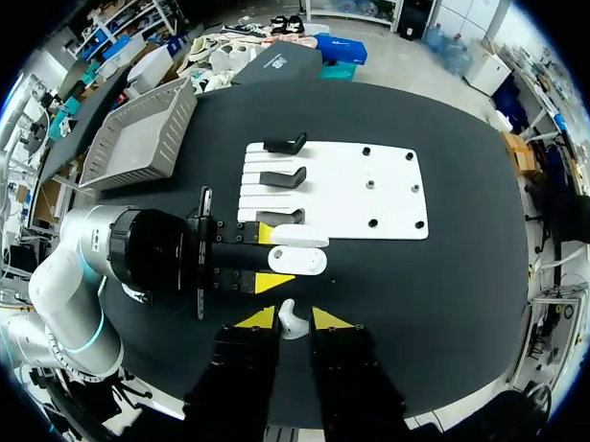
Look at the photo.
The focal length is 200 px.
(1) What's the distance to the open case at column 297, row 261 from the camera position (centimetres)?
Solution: 16.8 cm
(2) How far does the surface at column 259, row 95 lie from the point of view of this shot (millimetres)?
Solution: 373 mm
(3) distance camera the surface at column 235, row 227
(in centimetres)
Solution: 18.5 cm
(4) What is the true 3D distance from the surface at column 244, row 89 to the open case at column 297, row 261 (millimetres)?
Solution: 418 mm
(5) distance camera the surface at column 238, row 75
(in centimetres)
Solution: 56.8 cm
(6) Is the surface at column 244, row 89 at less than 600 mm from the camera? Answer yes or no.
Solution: yes
